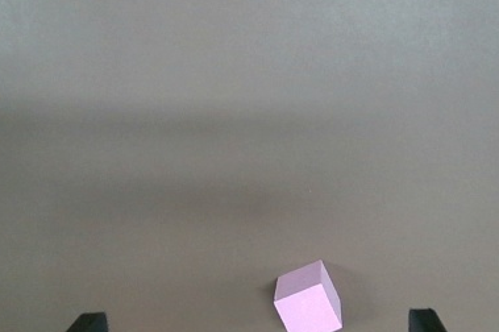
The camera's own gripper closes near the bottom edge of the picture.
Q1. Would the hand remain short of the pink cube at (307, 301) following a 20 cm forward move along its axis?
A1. yes

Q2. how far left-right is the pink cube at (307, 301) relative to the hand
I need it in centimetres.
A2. The lateral move that lines the hand up with the pink cube at (307, 301) is 2.9 cm to the right.

